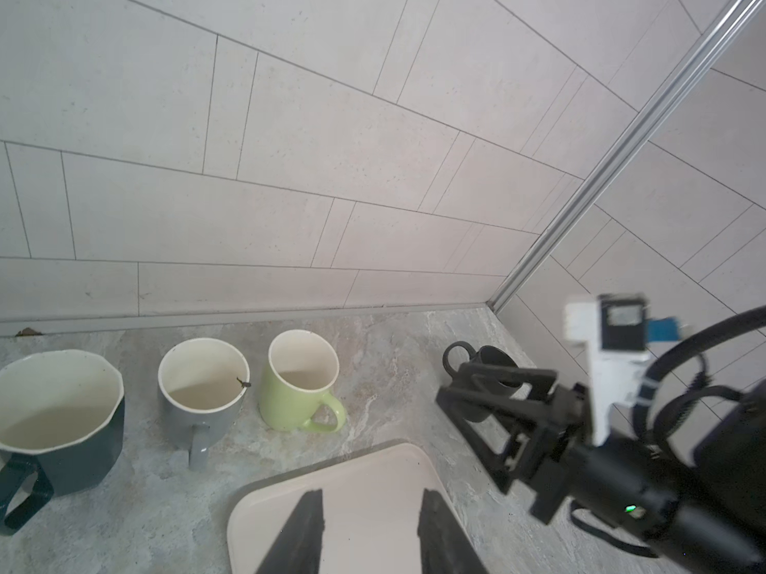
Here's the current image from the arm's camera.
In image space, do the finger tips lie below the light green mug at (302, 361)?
Yes.

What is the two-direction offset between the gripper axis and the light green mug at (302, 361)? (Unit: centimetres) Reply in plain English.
Move 8.1 cm left and 16.4 cm down.

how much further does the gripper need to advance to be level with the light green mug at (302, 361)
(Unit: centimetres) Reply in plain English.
I'd say 30.5 cm.

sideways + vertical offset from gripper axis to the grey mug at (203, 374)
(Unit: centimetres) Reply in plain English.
You'd move 17.9 cm left and 14.2 cm down.

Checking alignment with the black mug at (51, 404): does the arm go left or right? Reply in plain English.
left

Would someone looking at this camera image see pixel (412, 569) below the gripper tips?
Yes.

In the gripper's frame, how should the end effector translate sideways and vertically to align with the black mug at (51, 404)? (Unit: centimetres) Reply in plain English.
Move 26.7 cm left and 11.0 cm down.

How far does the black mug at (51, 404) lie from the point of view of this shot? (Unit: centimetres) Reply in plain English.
I'd estimate 29.3 cm.

